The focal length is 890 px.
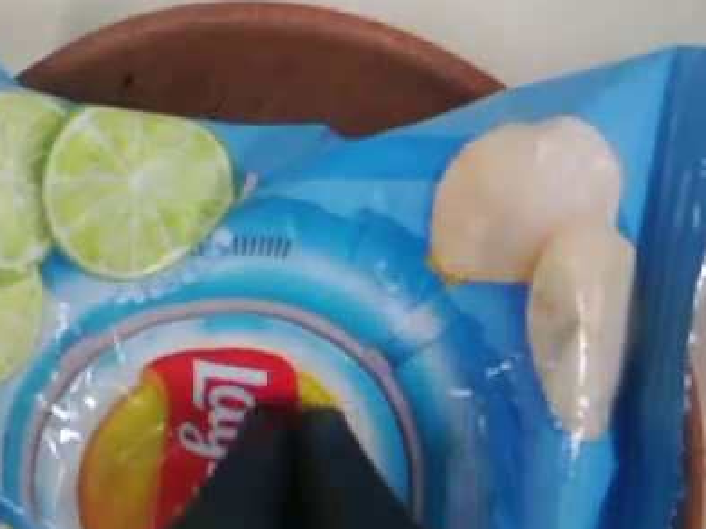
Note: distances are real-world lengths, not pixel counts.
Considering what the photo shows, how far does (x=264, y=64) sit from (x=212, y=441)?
0.066 meters

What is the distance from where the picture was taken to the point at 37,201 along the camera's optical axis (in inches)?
4.69

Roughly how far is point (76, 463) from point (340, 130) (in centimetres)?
6.8

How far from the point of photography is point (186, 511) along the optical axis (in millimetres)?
87

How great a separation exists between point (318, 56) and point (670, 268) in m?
0.066

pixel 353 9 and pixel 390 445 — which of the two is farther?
pixel 353 9

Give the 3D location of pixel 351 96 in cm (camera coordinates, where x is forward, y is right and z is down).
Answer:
(14.8, 0.0, -2.8)

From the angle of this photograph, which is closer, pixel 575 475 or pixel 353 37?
pixel 575 475

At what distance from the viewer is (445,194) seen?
11.3 centimetres

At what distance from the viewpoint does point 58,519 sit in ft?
0.394

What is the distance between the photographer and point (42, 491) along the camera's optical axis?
120mm

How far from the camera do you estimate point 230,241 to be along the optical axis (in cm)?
11.6

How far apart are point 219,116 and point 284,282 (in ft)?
0.162

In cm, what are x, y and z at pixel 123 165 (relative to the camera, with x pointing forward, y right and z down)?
(11.8, -3.1, -1.3)

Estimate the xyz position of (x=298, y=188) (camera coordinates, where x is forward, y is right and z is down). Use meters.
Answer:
(0.115, -0.007, -0.010)

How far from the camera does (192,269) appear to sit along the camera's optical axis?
0.381 feet

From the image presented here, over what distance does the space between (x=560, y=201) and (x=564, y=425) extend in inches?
1.06

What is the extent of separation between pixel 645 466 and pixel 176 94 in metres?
0.094

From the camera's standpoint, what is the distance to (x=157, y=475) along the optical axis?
118 mm

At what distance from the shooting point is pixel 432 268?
0.113 metres

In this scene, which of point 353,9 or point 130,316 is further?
point 353,9
